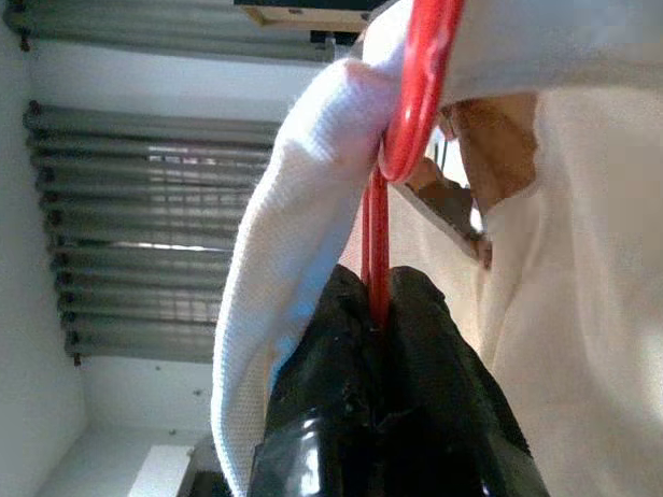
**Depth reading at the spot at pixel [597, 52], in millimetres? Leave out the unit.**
66

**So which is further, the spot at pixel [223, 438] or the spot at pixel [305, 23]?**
spot at pixel [305, 23]

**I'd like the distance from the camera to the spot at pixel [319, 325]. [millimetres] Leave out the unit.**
71

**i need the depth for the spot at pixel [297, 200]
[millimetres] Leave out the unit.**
62

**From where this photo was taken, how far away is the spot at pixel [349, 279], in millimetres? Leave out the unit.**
79

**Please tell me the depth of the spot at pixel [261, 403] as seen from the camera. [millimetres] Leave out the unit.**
71

